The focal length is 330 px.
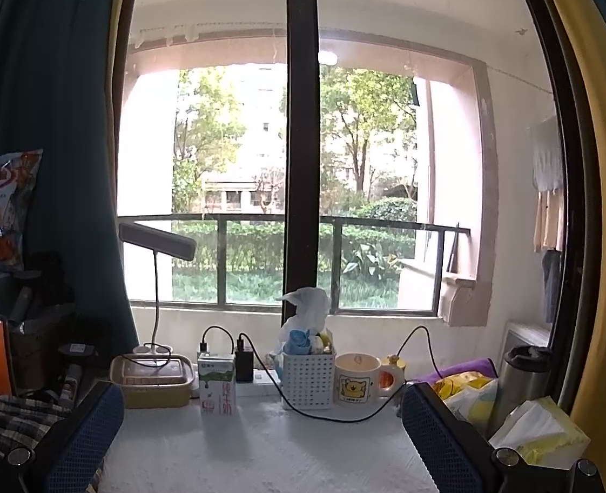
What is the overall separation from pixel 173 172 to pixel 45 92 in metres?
1.480

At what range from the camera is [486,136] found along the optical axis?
2.011m

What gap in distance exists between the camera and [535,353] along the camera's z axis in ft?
1.331

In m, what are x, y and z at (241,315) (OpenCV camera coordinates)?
(-0.389, 0.441, 2.068)

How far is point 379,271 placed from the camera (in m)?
2.259

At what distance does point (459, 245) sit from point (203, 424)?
2262 mm

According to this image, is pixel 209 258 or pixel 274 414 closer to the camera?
pixel 274 414

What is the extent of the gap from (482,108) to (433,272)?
1254mm

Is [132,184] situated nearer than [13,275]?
No

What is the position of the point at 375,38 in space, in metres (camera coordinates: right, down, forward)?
(0.536, -1.444, 1.940)

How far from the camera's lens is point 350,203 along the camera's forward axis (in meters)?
2.193

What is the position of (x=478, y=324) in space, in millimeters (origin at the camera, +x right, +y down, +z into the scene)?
(1267, 507, 2091)

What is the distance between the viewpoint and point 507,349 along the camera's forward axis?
1997 millimetres

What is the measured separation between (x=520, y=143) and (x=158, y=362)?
2364 mm

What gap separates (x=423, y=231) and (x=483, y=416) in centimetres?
193.0

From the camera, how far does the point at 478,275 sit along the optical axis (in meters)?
2.071

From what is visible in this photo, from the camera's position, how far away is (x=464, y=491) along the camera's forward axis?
0.064m

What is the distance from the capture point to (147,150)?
1982 mm

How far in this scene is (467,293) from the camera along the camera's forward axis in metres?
2.076

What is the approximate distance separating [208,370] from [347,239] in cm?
176.4
